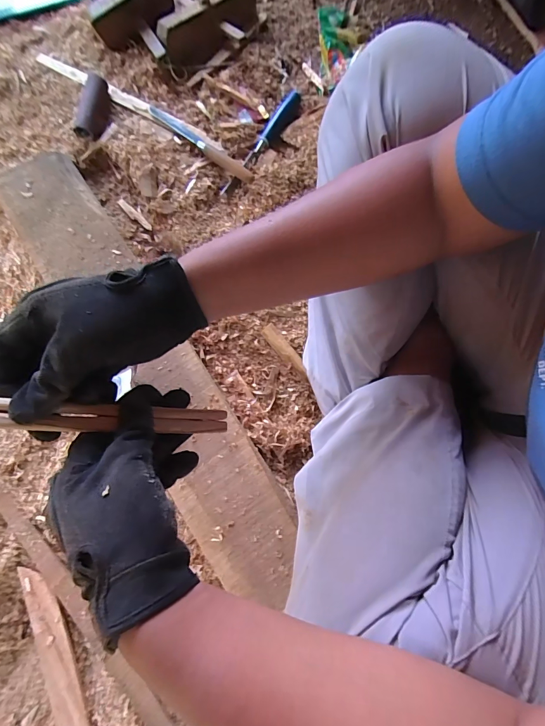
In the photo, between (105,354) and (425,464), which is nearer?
(105,354)

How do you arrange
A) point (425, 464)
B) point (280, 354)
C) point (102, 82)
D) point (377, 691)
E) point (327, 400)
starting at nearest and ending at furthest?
point (377, 691) → point (425, 464) → point (327, 400) → point (280, 354) → point (102, 82)

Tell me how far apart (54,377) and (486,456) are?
1.359 ft

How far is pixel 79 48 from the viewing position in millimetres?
619

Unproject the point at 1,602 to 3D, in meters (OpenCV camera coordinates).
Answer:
(-0.360, 0.318, 0.472)

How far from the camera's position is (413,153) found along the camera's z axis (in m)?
0.290

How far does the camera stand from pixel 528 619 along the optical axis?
0.869 feet

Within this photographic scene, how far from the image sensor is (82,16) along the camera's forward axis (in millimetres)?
623

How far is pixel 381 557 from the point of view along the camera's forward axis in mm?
285

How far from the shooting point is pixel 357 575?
0.280 metres

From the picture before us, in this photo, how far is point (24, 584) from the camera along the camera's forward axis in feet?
1.572

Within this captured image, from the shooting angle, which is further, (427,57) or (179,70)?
(179,70)

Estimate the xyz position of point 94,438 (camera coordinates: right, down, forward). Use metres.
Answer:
(-0.135, 0.057, 0.268)

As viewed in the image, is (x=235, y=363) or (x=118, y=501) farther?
(x=235, y=363)

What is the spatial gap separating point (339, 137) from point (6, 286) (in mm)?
533

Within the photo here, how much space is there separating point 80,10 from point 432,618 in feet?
3.276

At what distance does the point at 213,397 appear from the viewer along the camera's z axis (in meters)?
0.469

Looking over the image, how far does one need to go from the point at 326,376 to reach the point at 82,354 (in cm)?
29.0

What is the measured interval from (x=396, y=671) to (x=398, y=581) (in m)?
0.064

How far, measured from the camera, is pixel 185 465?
307 mm

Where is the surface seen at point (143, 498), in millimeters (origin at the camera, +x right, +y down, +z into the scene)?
(-82, 86, 226)

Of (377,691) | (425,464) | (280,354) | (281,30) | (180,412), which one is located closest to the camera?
(377,691)

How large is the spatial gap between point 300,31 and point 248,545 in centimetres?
86.4
